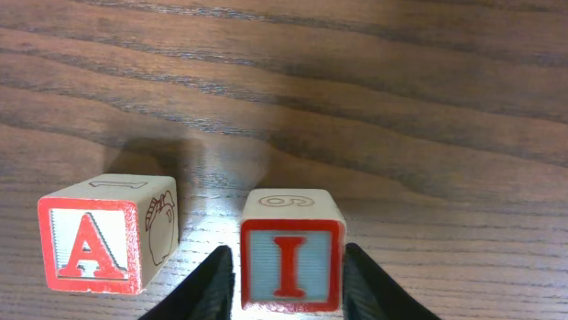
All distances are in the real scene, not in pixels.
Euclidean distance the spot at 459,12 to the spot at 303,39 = 5.4 centimeters
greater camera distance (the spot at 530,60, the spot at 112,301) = the spot at 112,301
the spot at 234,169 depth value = 11.3 centimeters
